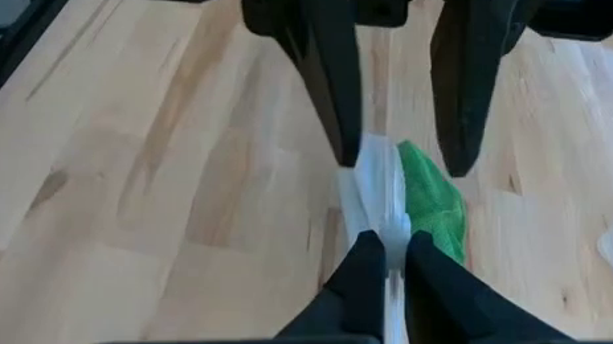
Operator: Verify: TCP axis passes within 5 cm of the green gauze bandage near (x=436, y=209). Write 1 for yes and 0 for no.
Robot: 0
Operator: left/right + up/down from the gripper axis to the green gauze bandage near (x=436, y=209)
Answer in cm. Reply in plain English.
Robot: The gripper should go 4.4 cm to the right and 6.5 cm down.
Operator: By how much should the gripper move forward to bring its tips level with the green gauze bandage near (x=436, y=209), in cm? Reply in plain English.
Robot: About 16.6 cm.
